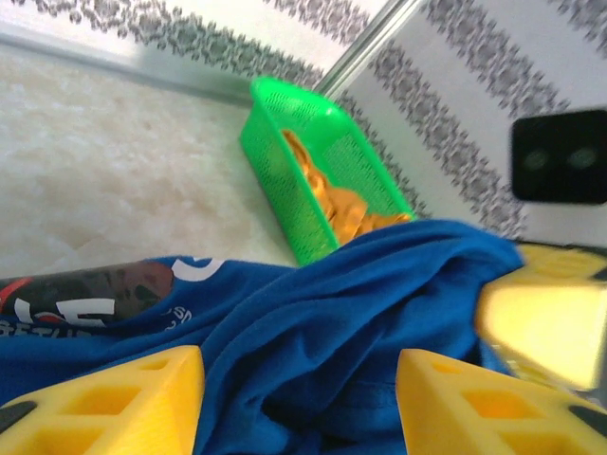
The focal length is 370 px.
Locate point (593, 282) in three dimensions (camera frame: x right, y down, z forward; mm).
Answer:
(89, 16, 111)

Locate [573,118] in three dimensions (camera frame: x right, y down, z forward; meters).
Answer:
(0.121, -0.049, 0.161)

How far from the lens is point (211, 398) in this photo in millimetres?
107

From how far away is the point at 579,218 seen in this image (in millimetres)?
555

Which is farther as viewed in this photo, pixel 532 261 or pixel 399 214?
pixel 399 214

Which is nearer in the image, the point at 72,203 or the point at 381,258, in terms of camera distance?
the point at 381,258

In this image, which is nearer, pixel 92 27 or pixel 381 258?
pixel 381 258

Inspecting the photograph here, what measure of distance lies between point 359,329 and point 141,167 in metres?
0.415

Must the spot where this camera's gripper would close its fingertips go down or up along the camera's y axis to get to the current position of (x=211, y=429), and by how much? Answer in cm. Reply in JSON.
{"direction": "down", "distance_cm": 2.5}

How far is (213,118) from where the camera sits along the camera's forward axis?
0.613m

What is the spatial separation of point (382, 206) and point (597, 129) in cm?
52.0

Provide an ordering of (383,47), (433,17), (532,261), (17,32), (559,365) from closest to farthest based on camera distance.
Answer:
(559,365) < (532,261) < (17,32) < (433,17) < (383,47)

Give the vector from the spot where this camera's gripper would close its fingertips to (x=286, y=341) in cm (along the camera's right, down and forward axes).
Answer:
(-0.4, -0.1, 2.0)

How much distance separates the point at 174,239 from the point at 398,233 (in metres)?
0.349

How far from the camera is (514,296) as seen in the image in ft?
0.361

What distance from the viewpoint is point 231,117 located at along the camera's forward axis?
2.124 ft

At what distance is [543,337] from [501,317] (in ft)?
0.043

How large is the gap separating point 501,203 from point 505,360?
1.915 feet

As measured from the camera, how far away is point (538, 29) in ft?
1.867

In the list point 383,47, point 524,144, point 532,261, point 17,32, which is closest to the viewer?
point 532,261

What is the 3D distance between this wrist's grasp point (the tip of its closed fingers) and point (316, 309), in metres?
0.022

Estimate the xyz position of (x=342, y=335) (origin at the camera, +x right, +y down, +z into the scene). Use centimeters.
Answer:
(1.4, 3.1, 11.1)

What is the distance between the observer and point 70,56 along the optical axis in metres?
0.484

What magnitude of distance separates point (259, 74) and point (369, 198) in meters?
0.313

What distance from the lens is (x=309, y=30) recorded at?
26.23 inches

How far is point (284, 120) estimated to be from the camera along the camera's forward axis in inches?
26.25

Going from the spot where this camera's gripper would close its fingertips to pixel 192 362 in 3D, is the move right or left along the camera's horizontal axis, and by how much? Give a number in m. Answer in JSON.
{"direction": "left", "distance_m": 0.025}
